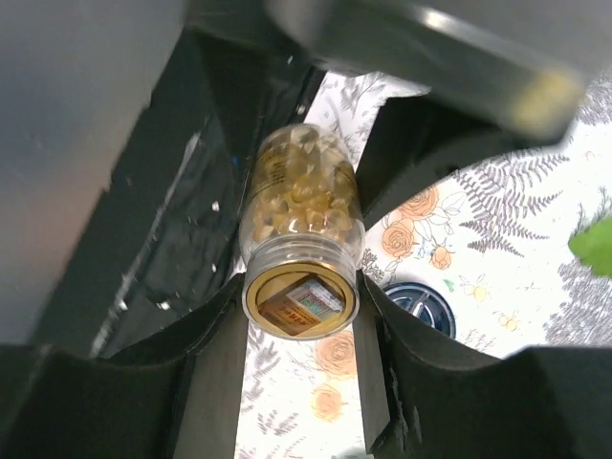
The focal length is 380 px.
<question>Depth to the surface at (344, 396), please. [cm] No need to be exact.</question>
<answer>31 centimetres</answer>
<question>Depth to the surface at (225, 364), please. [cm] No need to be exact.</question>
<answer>10 centimetres</answer>
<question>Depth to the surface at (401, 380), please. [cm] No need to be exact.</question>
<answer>8 centimetres</answer>
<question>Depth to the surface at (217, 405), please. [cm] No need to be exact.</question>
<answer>9 centimetres</answer>
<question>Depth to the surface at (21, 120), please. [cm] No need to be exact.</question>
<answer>33 centimetres</answer>
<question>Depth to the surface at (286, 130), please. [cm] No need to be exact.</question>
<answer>18 centimetres</answer>
